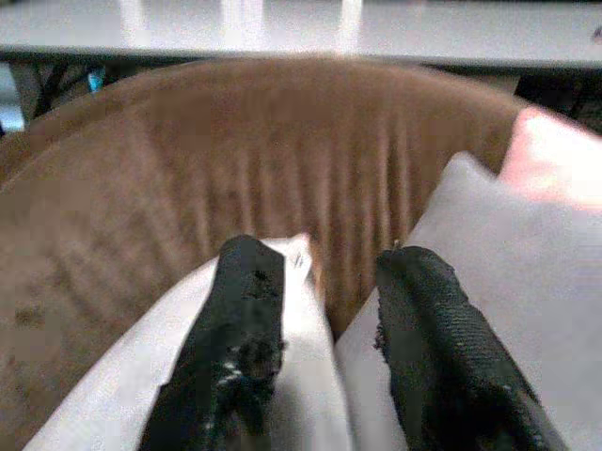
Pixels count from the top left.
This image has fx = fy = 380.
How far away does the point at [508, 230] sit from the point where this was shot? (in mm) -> 229
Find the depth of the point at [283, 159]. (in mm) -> 447
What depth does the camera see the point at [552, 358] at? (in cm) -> 17.4
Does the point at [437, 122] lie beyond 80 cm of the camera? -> No.
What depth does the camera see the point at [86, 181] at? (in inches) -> 15.5
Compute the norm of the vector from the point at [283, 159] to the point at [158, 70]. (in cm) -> 18.7
